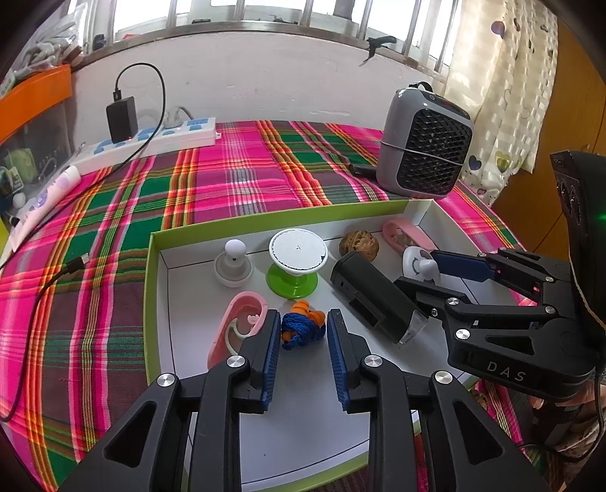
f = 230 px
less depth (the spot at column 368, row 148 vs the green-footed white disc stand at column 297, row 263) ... the green-footed white disc stand at column 297, row 263
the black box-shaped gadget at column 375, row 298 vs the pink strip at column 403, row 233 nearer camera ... the black box-shaped gadget
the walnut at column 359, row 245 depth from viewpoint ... 15.5 cm
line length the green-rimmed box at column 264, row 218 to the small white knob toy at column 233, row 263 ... 3.5 cm
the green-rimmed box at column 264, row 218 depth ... 14.6 cm
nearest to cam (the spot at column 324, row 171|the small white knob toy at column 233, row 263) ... the small white knob toy at column 233, row 263
